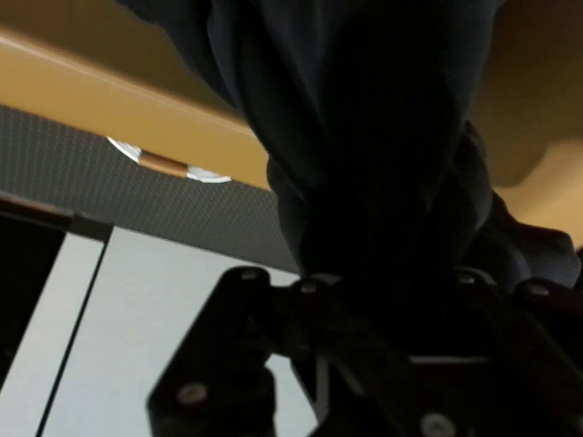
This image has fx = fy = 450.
> Depth reading at the point at (x=117, y=238)? Tell me briefly.
I'd estimate 1.83 m.
> the depth at the point at (x=48, y=160)? Tell me briefly.
About 1.60 m.
> how far between the point at (x=200, y=104) and the point at (x=59, y=199)
Tell me briefly.
approx 1.42 m
> quick check: the point at (x=40, y=239) or the point at (x=200, y=104) closer to cam? Tell me briefly.
The point at (x=200, y=104) sits closer.
> Estimate the true distance between the point at (x=211, y=213) and the point at (x=542, y=170). Tell me briefly.
Looks like 1.50 m.
> depth of the point at (x=211, y=213)
Tell me briefly.
Depth: 1.82 m.
> Does the camera see the point at (x=542, y=170) at a greater distance than the point at (x=59, y=199)?
No
> How far does the point at (x=40, y=239) sit from the point at (x=117, y=238)? Tell me briefly.
roughly 0.25 m
